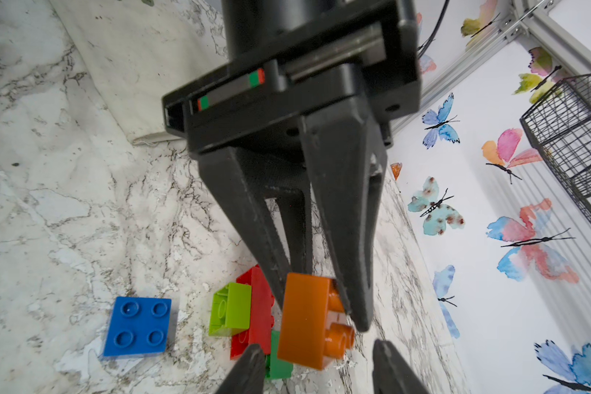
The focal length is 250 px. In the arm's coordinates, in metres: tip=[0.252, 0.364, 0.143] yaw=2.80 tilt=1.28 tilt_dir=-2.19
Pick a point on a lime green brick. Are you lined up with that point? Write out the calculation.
Lime green brick: at (230, 314)
Where the gripper would land if lowered straight down: (315, 358)
Error right in the image ≈ 0.005 m (measured in the arm's xy plane; from this camera angle, the point appears left of the landing spot)
Error up in the image ≈ 0.043 m
Image right, in the arm's axes = (cos(yaw), sin(yaw)) = (cos(2.80), sin(2.80)) = (-0.942, 0.335)
Image up, in the arm's axes = (-sin(yaw), cos(yaw)) = (-0.335, -0.942)
Move = error right × image right + error up × image up = 0.005 × (-0.942, 0.335) + 0.043 × (-0.335, -0.942) = (-0.019, -0.039) m
New position = tip + move = (0.252, 0.364) + (-0.019, -0.039) = (0.233, 0.325) m
Distance to move = √((-0.019)² + (-0.039)²) = 0.043 m
Lined up (within 0.02 m)? 0.043 ≥ 0.02, so no
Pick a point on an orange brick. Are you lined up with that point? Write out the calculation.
Orange brick: at (317, 337)
Where the gripper would land if lowered straight down: (315, 358)
Error right in the image ≈ -0.009 m
Error up in the image ≈ 0.003 m
Image right, in the arm's axes = (cos(yaw), sin(yaw)) = (cos(2.80), sin(2.80)) = (-0.942, 0.335)
Image up, in the arm's axes = (-sin(yaw), cos(yaw)) = (-0.335, -0.942)
Move = error right × image right + error up × image up = -0.009 × (-0.942, 0.335) + 0.003 × (-0.335, -0.942) = (0.007, -0.006) m
New position = tip + move = (0.252, 0.364) + (0.007, -0.006) = (0.259, 0.358) m
Distance to move = √(0.007² + (-0.006)²) = 0.009 m
Lined up (within 0.02 m)? 0.009 < 0.02, so yes
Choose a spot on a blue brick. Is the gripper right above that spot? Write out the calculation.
Blue brick: at (137, 332)
Where the gripper would land if lowered straight down: (315, 358)
Error right in the image ≈ -0.046 m
Error up in the image ≈ 0.024 m
Image right, in the arm's axes = (cos(yaw), sin(yaw)) = (cos(2.80), sin(2.80)) = (-0.942, 0.335)
Image up, in the arm's axes = (-sin(yaw), cos(yaw)) = (-0.335, -0.942)
Move = error right × image right + error up × image up = -0.046 × (-0.942, 0.335) + 0.024 × (-0.335, -0.942) = (0.035, -0.038) m
New position = tip + move = (0.252, 0.364) + (0.035, -0.038) = (0.287, 0.326) m
Distance to move = √(0.035² + (-0.038)²) = 0.052 m
Lined up (within 0.02 m)? 0.052 ≥ 0.02, so no
